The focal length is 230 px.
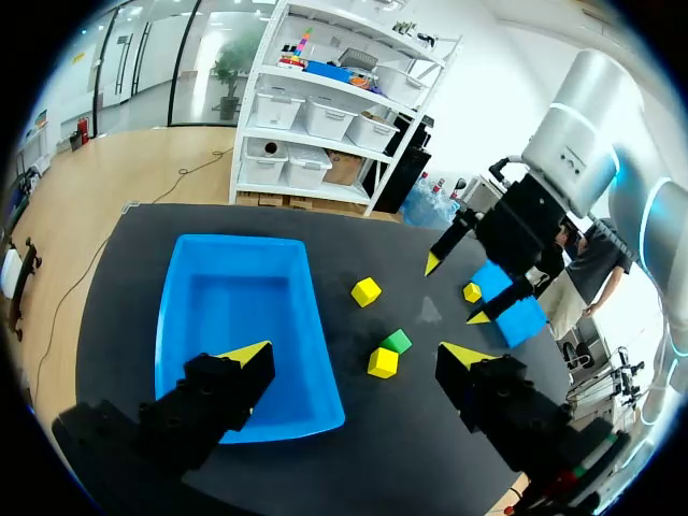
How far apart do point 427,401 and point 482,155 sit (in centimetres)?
300.3

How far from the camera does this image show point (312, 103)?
1.141 m

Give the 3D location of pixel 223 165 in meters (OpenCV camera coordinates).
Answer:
(-1.163, -0.865, 1.624)

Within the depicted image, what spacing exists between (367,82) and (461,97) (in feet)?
4.192

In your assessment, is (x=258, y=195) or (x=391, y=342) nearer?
(x=391, y=342)

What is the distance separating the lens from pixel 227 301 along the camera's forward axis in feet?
0.869

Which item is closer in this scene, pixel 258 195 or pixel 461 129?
pixel 258 195

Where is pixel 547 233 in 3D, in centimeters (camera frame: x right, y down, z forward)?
(18.5, -2.8, 15.7)

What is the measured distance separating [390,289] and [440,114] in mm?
2270

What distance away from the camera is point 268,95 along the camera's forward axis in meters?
0.969

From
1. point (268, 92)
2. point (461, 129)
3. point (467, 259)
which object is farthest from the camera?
point (461, 129)

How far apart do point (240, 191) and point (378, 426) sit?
1646 mm

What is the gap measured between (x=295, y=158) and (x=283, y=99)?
16.23 inches

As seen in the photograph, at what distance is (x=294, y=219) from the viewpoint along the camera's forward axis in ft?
1.399

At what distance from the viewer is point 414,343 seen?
0.344 m

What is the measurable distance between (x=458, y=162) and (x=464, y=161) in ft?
0.348

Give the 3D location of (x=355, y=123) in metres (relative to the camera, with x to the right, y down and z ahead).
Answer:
(0.005, -0.971, 1.362)

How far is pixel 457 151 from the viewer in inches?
87.38

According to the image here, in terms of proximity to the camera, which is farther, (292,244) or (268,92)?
(268,92)

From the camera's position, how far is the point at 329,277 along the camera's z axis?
36.8 centimetres

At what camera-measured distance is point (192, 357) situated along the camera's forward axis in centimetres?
19.7

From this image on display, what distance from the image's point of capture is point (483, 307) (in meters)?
0.256

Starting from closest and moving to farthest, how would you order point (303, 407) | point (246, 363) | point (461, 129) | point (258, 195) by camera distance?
1. point (246, 363)
2. point (303, 407)
3. point (258, 195)
4. point (461, 129)
